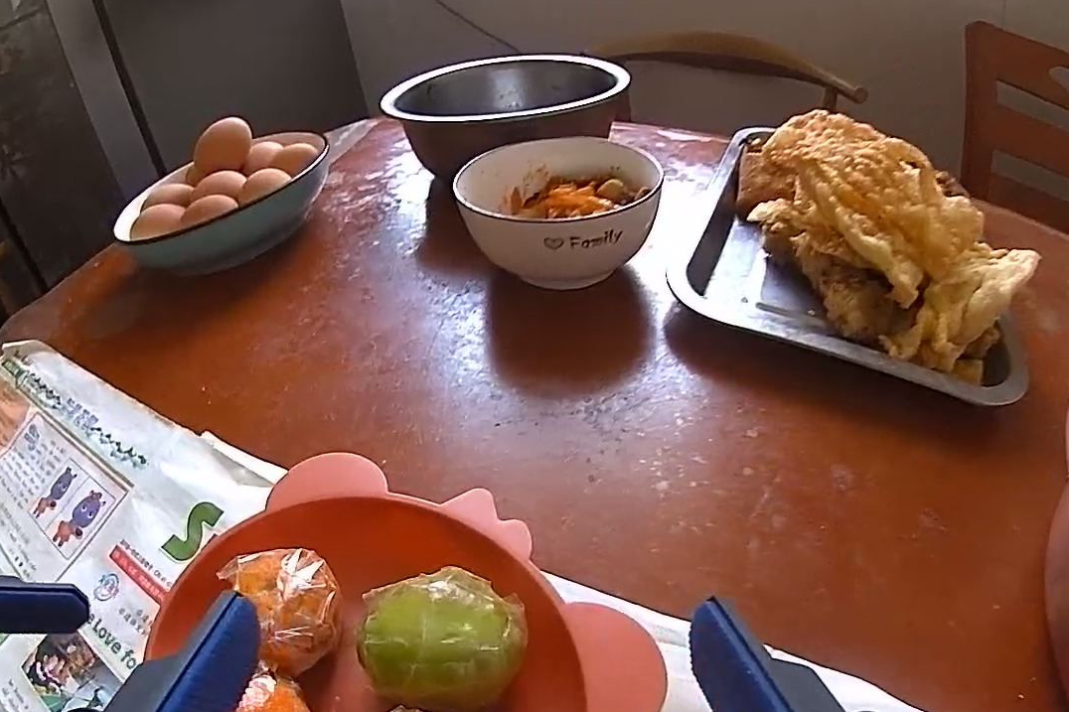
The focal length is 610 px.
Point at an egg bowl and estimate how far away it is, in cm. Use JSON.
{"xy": [224, 241], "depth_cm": 38.0}
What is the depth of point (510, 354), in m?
0.30
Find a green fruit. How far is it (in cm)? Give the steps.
Position in the image: (439, 640)
Edges: (361, 626), (523, 651)
Size in pixels = √((523 − 361)² + (651 − 626)²) = 164 px
Real size ≈ 4.7 cm
Depth = focal length × real size ÷ size in pixels = 610 × 4.7 ÷ 164 = 17.5 cm
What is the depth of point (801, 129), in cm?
27.4
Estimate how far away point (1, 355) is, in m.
0.40
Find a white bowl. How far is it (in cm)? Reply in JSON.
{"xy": [571, 250], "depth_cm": 28.3}
